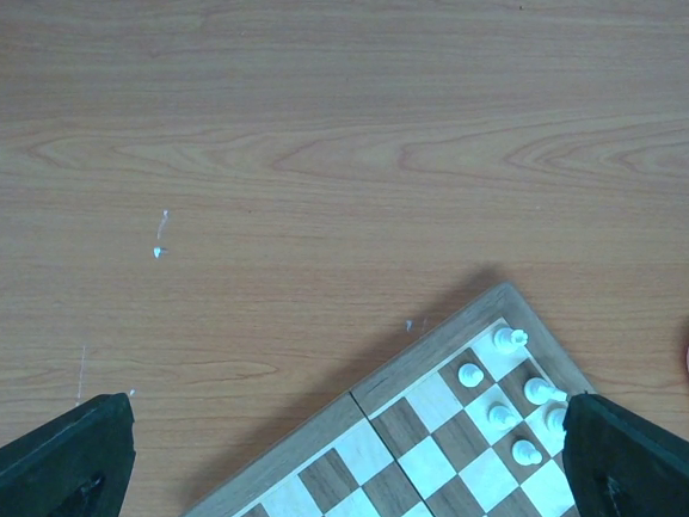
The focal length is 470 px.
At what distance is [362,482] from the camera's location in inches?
12.19

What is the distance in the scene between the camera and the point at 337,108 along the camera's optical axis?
0.40 m

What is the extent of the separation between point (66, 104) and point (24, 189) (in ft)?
0.27

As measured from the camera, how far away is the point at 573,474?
91 millimetres

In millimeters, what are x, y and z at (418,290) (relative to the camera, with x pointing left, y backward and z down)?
(-58, -367, 25)

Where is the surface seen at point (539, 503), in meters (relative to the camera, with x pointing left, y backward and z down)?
(-0.130, -0.309, 0.163)

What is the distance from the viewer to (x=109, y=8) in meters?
0.42

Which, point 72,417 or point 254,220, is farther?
point 254,220

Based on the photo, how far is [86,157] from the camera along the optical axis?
386mm

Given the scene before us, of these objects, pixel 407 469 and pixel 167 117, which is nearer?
pixel 407 469

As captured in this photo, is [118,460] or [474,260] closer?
[118,460]

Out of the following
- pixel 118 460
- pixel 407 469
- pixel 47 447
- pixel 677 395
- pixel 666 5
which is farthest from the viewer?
pixel 666 5

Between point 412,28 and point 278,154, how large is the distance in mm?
175

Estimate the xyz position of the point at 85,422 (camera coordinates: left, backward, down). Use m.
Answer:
(0.044, -0.079, 0.028)

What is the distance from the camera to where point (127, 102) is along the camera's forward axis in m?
0.40

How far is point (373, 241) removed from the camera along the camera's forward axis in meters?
0.38

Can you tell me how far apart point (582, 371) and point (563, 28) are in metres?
0.31

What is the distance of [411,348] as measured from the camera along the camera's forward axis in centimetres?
33.3

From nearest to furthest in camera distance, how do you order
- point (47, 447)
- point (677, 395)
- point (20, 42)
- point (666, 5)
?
point (47, 447) < point (677, 395) < point (20, 42) < point (666, 5)

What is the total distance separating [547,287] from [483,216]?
0.08 m

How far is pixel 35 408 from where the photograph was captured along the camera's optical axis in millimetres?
337

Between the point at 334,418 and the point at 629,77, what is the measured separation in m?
0.40

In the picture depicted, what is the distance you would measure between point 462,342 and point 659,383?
0.16m
